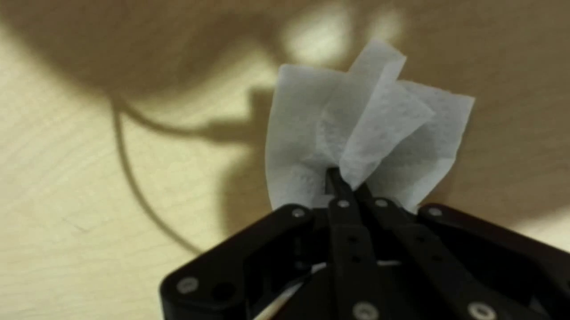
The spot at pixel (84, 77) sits 18.4 centimetres from the camera.
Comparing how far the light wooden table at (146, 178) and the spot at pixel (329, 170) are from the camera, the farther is the light wooden table at (146, 178).
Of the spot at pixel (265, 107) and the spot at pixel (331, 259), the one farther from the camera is the spot at pixel (265, 107).
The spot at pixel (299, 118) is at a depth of 16.8 centimetres.
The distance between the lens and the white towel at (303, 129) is 17.0 centimetres.
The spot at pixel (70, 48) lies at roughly 17.9 centimetres from the camera.
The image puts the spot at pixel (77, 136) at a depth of 20.0 centimetres.
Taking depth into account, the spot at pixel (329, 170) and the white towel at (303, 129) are 2.5 centimetres apart.
